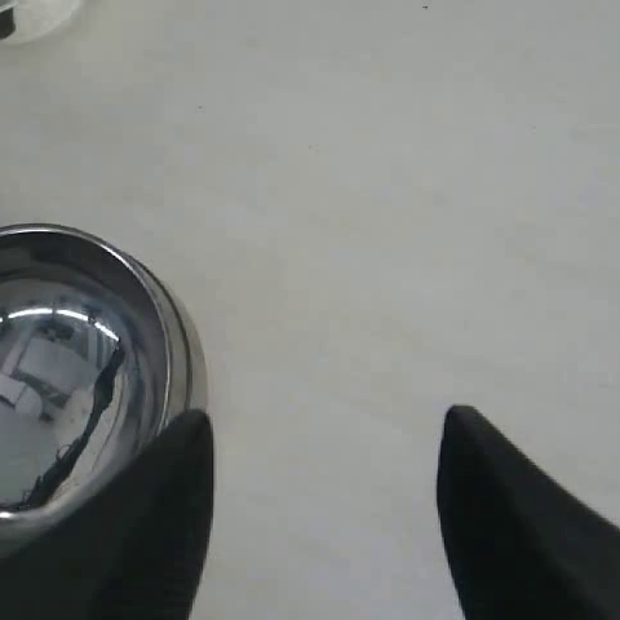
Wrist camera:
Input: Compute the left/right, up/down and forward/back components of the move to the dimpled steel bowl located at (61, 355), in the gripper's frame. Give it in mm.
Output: 114 left; 56 down; 150 forward
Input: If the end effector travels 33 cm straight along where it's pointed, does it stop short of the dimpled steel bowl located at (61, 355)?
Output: nope
